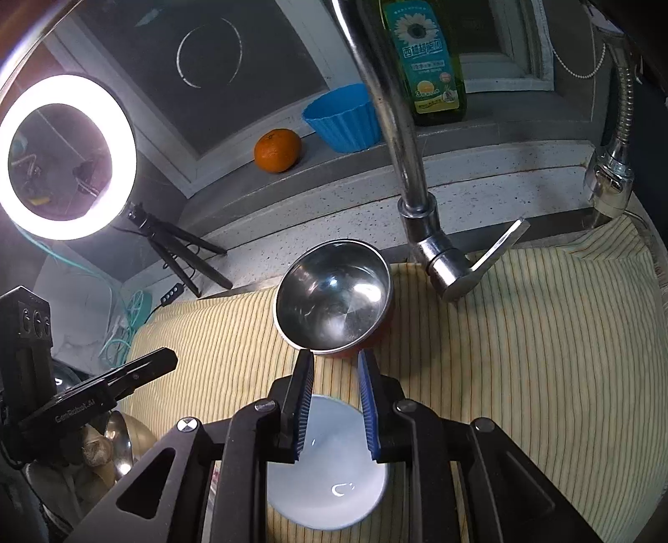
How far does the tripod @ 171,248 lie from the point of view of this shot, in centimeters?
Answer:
33.2
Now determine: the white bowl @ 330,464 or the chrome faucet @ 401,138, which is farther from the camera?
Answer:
white bowl
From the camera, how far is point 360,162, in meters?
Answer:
0.324
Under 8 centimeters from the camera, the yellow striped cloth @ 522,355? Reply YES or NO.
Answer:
NO
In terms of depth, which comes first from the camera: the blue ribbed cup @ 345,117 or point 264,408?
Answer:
point 264,408
